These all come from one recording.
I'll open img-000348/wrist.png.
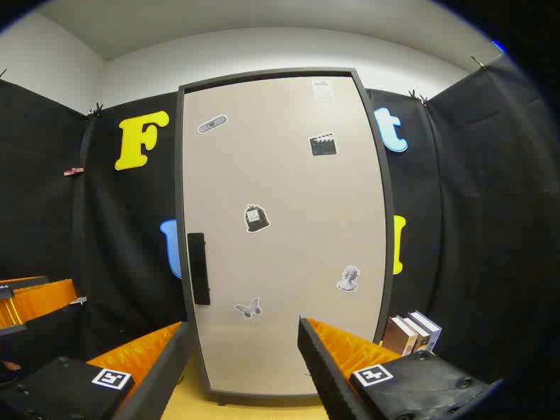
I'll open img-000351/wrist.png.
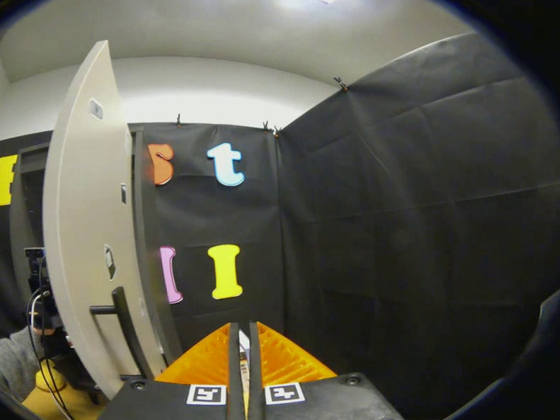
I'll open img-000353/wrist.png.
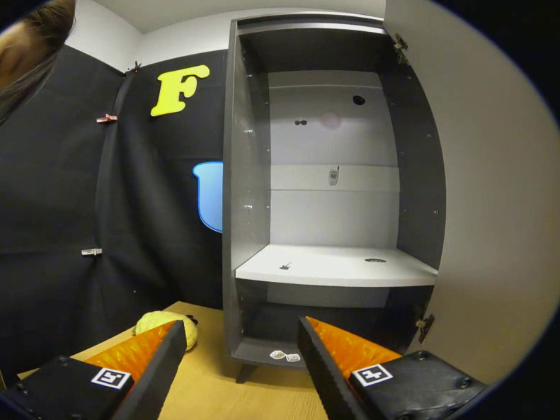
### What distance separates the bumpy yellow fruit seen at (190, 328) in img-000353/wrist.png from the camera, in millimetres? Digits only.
412

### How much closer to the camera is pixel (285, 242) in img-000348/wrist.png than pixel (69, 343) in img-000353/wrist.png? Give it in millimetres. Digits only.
125

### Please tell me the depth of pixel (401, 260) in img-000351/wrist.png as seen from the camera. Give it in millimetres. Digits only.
620

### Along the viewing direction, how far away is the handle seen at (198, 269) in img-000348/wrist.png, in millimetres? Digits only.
324

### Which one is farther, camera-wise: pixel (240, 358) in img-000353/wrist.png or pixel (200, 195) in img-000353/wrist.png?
pixel (200, 195) in img-000353/wrist.png

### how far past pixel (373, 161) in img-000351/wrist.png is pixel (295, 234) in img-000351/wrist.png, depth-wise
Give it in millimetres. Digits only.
385

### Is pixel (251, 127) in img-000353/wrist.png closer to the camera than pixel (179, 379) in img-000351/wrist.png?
no

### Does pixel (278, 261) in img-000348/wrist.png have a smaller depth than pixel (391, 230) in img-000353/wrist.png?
yes

